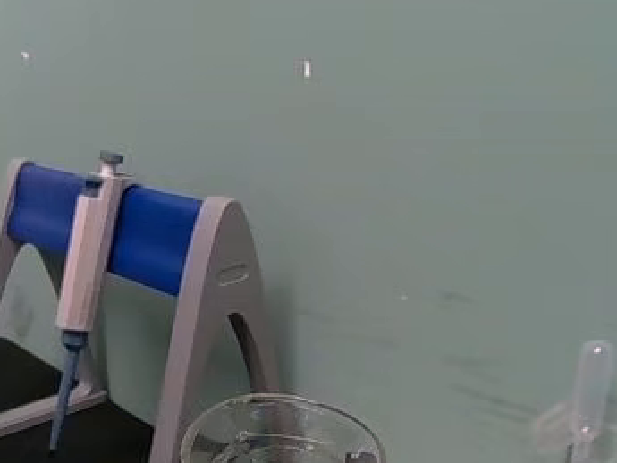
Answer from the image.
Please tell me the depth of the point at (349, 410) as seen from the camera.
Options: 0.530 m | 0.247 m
0.530 m
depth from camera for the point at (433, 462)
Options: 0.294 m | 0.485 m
0.485 m
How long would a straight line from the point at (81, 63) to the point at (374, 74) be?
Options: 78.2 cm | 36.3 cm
36.3 cm
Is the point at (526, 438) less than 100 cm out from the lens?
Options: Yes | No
Yes
